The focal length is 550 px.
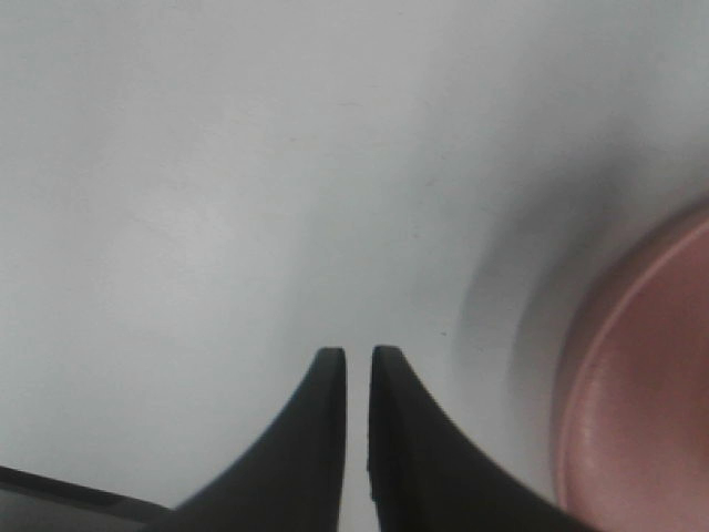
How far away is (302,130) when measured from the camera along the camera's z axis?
22.2 centimetres

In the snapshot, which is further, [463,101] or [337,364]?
[463,101]

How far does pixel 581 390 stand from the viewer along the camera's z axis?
0.759ft

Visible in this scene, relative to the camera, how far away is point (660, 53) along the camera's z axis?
221 millimetres

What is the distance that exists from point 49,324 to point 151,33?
0.408 ft

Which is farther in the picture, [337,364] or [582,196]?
[582,196]

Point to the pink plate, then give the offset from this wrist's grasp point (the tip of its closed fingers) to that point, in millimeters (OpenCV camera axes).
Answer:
(643, 388), offset (120, 28, 112)

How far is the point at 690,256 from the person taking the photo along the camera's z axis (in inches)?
8.79

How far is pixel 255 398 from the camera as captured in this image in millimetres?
235

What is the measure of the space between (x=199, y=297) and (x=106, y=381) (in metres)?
0.05

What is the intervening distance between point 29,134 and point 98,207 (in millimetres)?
38

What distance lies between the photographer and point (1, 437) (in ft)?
0.77

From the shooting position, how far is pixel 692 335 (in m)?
0.23

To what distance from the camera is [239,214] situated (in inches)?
8.89

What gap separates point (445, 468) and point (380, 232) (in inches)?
6.19

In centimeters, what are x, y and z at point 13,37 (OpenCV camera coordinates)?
(-13.2, -8.1, 21.7)

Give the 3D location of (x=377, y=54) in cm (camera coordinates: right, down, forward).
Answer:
(0.9, -7.5, 21.9)

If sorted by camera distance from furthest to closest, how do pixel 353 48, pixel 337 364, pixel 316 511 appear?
pixel 353 48
pixel 337 364
pixel 316 511
